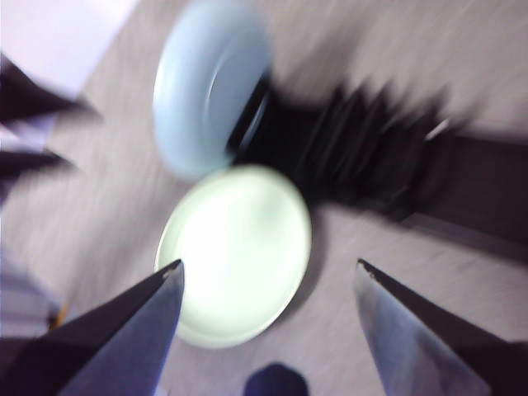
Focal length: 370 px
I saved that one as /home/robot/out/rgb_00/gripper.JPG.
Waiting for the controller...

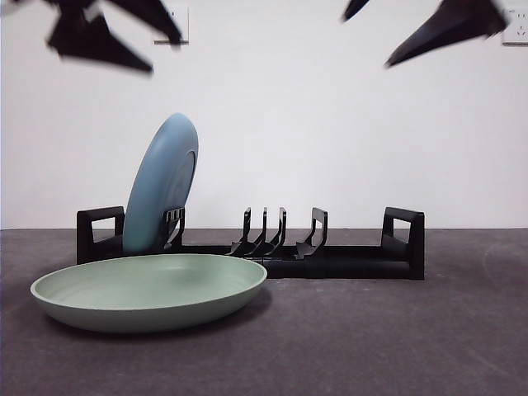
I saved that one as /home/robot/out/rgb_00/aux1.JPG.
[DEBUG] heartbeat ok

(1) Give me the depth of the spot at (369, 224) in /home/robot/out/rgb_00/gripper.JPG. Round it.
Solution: 15 inches
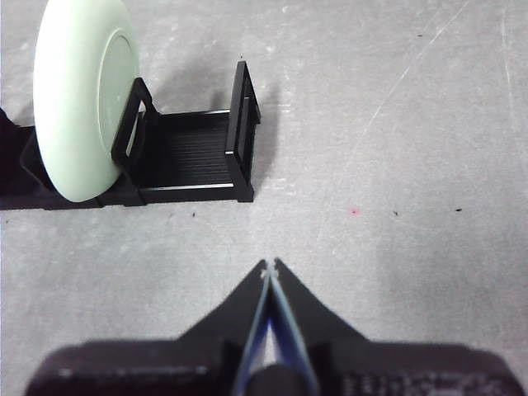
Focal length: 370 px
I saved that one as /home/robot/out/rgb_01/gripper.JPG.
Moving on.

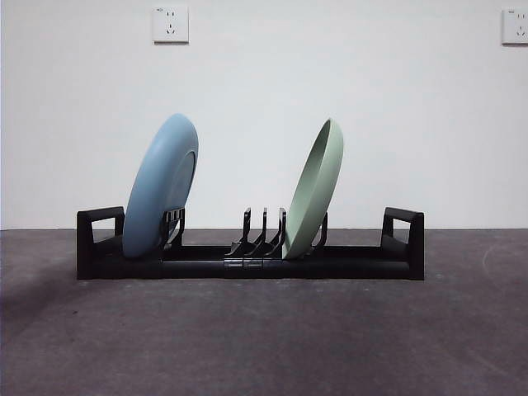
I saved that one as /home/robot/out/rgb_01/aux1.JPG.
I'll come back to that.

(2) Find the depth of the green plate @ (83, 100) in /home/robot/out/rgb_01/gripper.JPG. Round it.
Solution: 11 inches
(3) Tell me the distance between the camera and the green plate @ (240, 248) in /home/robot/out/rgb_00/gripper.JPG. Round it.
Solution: 17 inches
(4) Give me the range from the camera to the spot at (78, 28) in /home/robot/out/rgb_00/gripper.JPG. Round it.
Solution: 30 inches
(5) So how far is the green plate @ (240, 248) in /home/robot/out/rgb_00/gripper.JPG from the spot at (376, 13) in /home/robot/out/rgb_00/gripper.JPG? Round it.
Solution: 14 inches
